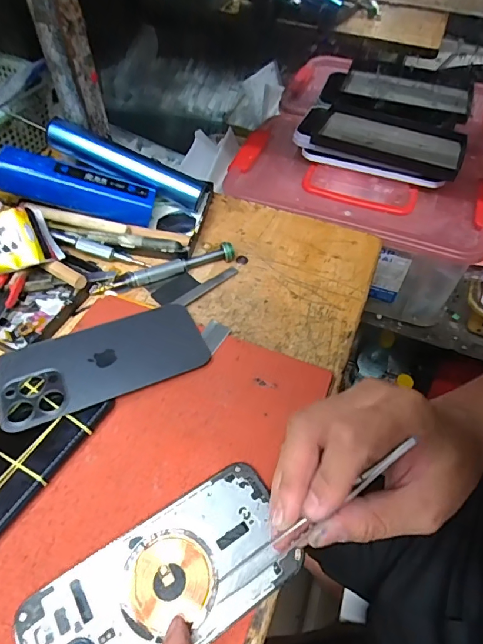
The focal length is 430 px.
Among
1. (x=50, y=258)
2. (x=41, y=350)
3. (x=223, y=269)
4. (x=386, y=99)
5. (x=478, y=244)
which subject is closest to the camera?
(x=41, y=350)

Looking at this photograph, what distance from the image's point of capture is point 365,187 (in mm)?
509

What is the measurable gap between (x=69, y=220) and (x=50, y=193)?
0.03 m

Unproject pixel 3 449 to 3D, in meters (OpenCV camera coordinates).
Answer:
(-0.149, 0.080, 0.279)

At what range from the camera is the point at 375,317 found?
0.59 metres

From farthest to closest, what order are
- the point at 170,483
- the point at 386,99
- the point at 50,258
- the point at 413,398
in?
1. the point at 386,99
2. the point at 50,258
3. the point at 170,483
4. the point at 413,398

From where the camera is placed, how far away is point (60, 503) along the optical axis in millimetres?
271

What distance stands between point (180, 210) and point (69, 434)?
0.24 meters

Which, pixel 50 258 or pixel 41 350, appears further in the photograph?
pixel 50 258

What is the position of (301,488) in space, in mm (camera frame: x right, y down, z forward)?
(31, 85, 222)

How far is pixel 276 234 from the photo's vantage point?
16.56 inches

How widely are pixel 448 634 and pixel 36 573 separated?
326mm

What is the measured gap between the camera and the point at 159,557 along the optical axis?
0.25 meters

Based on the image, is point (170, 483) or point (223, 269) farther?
point (223, 269)

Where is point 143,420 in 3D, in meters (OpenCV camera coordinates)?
(-0.067, 0.068, 0.303)

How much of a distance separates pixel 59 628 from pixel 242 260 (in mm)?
289

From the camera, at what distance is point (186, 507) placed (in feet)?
0.86

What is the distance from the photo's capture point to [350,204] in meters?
0.50

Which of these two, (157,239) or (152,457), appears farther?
(157,239)

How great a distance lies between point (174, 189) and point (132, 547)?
305mm

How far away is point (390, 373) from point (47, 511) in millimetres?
841

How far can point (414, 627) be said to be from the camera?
0.37 m

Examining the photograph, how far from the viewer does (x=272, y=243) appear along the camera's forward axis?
415mm
